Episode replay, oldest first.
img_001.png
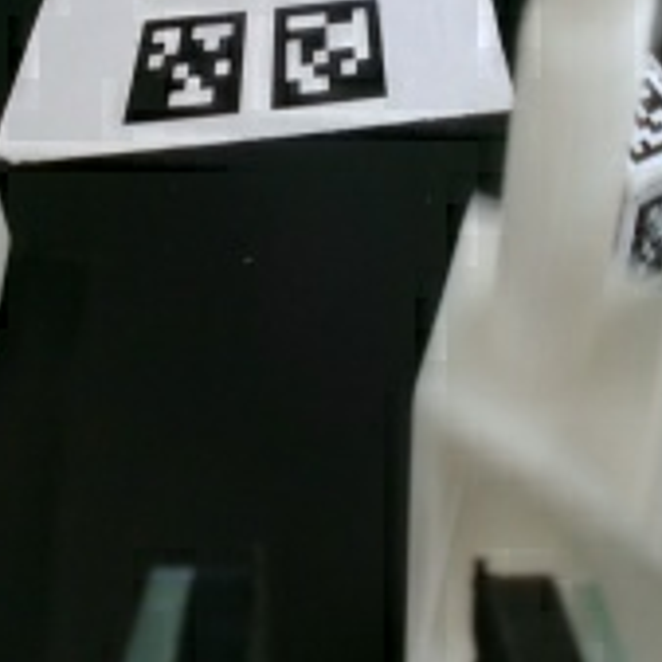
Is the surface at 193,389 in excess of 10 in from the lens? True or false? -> false
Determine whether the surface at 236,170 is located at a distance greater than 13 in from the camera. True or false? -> false
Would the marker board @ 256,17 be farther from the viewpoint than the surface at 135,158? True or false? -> true
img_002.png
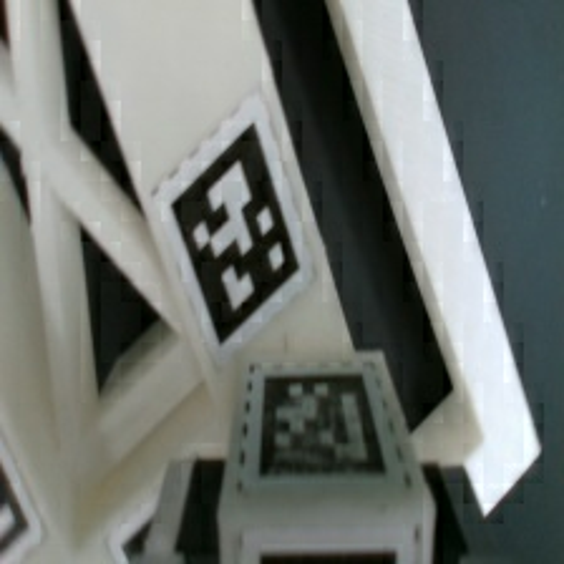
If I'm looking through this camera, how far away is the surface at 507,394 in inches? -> ~6.5 in
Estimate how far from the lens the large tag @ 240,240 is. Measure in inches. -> ~3.3 in
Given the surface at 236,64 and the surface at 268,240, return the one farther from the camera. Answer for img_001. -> the surface at 236,64
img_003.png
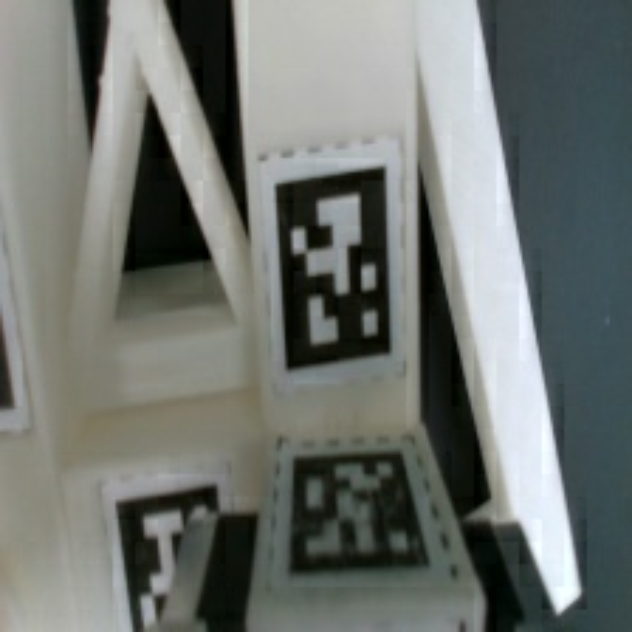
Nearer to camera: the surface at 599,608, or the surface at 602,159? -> the surface at 602,159
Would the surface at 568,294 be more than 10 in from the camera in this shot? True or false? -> false
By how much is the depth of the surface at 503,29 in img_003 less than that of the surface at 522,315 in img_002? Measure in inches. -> 1.3 in
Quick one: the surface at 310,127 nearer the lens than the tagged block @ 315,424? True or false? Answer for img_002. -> false
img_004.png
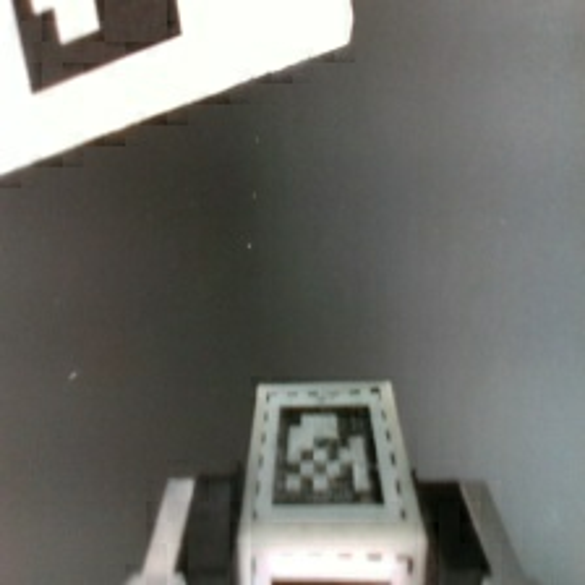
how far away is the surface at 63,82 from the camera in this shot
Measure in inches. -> ~5.0 in
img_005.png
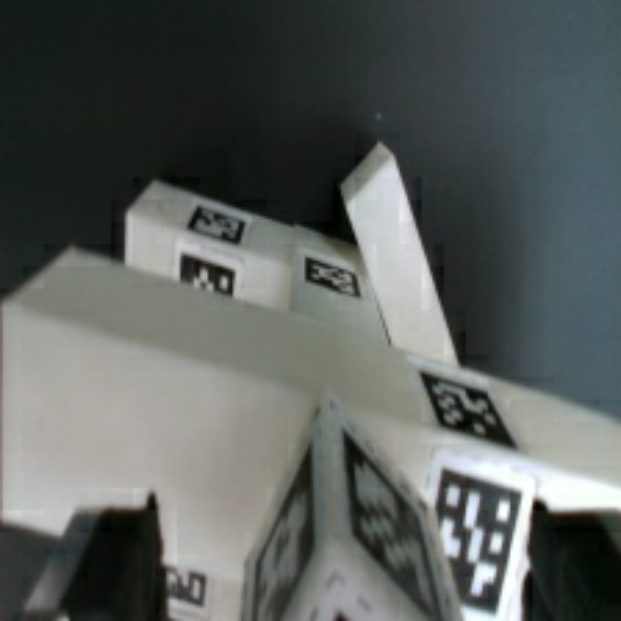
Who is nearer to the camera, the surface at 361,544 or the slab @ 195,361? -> the surface at 361,544
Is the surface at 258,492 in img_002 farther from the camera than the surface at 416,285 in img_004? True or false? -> false
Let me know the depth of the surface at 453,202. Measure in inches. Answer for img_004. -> ~5.3 in
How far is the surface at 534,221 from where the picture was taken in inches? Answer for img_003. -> ~6.8 in
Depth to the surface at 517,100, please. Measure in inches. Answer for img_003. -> ~6.5 in
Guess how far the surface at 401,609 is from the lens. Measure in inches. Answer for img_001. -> ~6.2 in
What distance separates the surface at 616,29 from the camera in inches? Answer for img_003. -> ~6.5 in
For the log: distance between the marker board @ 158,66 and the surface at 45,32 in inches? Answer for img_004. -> ~1.3 in
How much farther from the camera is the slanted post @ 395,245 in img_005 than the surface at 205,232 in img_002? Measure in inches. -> 3.2 in
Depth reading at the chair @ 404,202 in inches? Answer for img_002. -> ~6.0 in
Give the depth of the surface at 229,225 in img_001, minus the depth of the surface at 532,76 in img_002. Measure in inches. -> 1.8 in
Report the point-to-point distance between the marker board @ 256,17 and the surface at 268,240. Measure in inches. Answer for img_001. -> ~3.7 in
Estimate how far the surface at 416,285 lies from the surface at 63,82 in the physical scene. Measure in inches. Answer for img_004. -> ~4.7 in
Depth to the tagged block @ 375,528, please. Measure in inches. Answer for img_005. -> ~2.9 in
